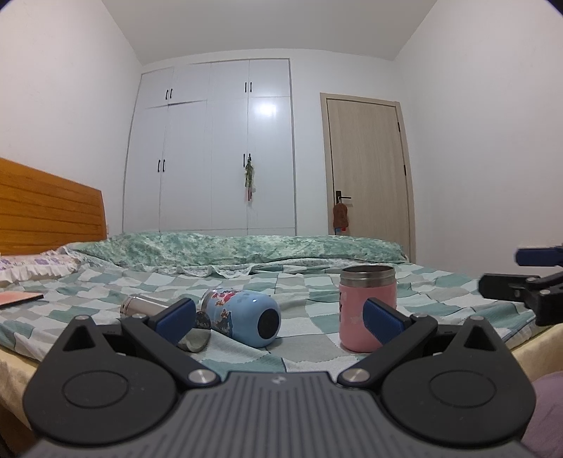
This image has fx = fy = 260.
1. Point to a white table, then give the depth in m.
I can't tell, because I don't see any white table.
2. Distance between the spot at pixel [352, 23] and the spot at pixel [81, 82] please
My estimate is 2.68 m.
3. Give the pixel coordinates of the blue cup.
[243, 317]
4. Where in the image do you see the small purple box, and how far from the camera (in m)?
I can't find the small purple box in this picture.
